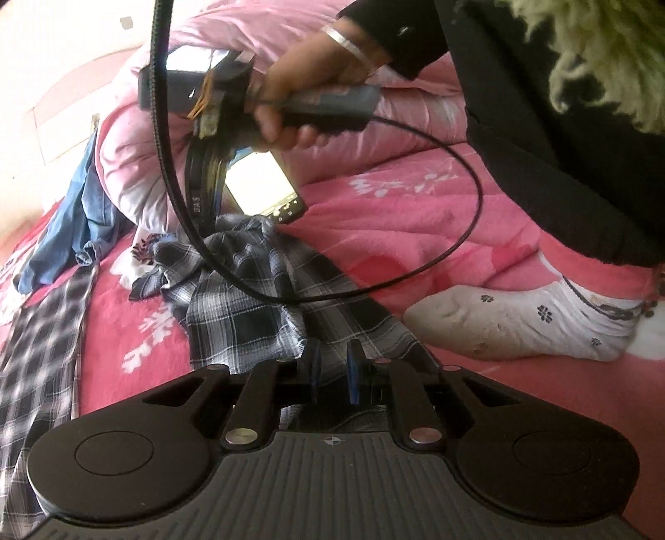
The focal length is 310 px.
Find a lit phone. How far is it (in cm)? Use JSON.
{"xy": [266, 187], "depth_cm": 35.4}
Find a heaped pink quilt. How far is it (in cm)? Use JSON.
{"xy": [258, 37], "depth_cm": 28.5}
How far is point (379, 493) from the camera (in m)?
0.045
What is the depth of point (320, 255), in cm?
27.5
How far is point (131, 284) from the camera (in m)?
0.296
